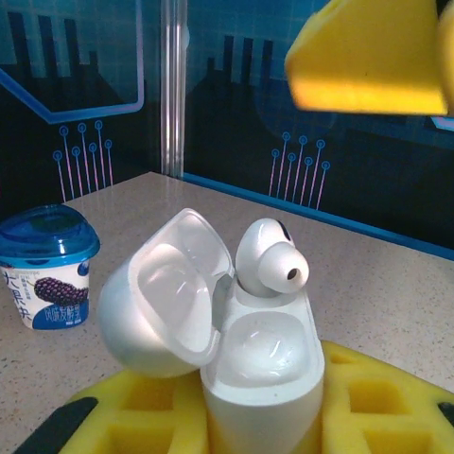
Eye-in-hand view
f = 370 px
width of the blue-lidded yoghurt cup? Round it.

9 cm.

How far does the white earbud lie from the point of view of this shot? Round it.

9 cm.

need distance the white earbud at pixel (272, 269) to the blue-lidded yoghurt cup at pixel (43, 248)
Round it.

33 cm.

